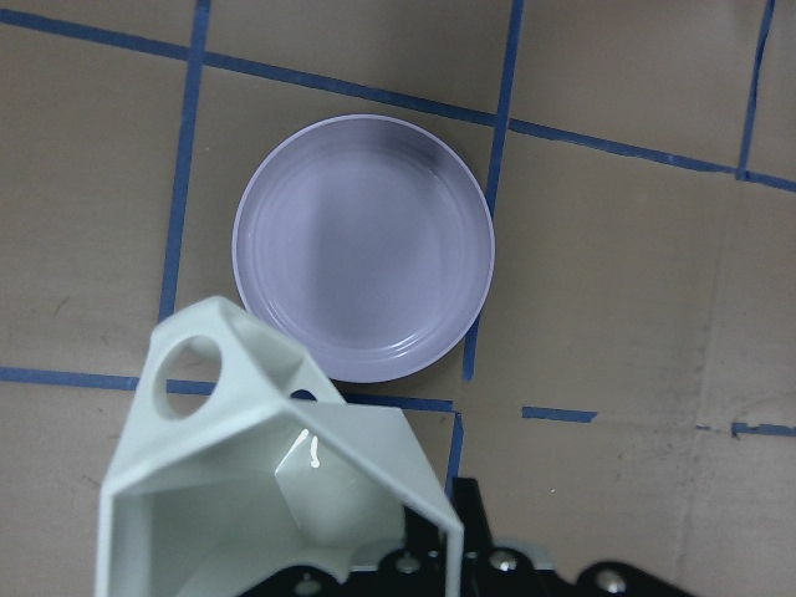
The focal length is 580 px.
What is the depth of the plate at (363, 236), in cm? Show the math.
Actual span ~ 19.8 cm
Edges: (265, 159), (468, 327)
Apparent span = sqrt((468 - 265)**2 + (327 - 159)**2) = 264 px
Distance = focal length * actual span / apparent span = 580 * 19.8 / 264 = 43.5 cm
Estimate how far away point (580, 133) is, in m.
0.493
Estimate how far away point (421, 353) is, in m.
0.455
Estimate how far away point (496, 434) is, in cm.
49.7
